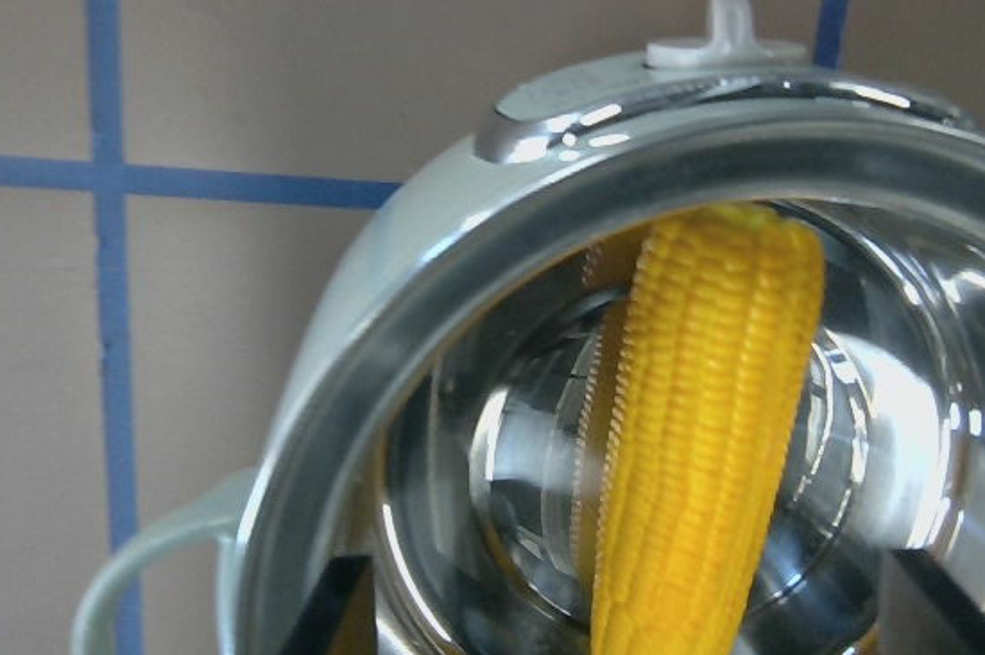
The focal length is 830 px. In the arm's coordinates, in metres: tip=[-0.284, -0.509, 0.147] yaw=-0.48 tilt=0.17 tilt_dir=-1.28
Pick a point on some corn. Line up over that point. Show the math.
Corn: pixel (724, 303)
Where the gripper would land: (558, 387)
Error right in the image ≈ 0.038 m
Error up in the image ≈ 0.038 m
Image right, in the arm's axes = (cos(yaw), sin(yaw)) = (cos(-0.48), sin(-0.48)) = (0.887, -0.462)
Image up, in the arm's axes = (-sin(yaw), cos(yaw)) = (0.462, 0.887)
Move = error right × image right + error up × image up = 0.038 × (0.887, -0.462) + 0.038 × (0.462, 0.887) = (0.051, 0.016) m
New position = tip + move = (-0.284, -0.509) + (0.051, 0.016) = (-0.233, -0.493) m
Distance to move = √(0.051² + 0.016²) = 0.053 m
Lined up to begin with (within 0.02 m)? 0.053 ≥ 0.02, so no
